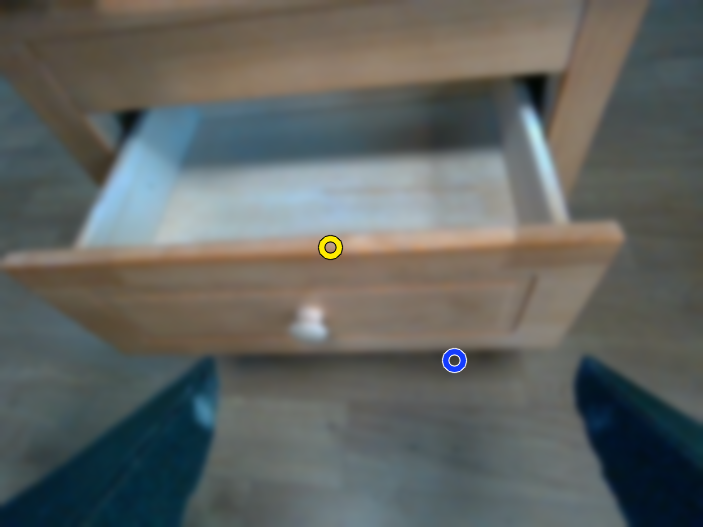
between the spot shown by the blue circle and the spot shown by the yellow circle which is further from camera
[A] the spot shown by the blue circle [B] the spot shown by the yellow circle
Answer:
A
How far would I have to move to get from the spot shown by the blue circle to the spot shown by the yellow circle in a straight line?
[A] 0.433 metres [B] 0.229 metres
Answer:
A
